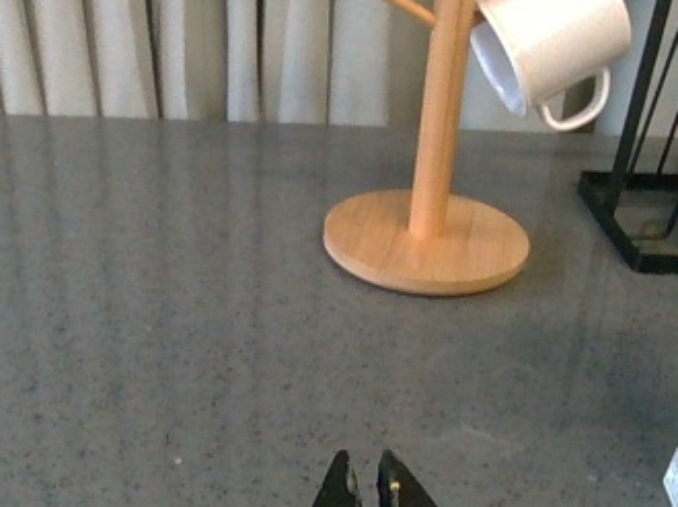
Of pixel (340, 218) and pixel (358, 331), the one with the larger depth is pixel (340, 218).
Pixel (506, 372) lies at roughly 41.8 cm from the camera.
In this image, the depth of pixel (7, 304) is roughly 44.1 cm.
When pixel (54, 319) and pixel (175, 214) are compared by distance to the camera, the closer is pixel (54, 319).
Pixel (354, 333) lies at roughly 44.2 cm from the camera.
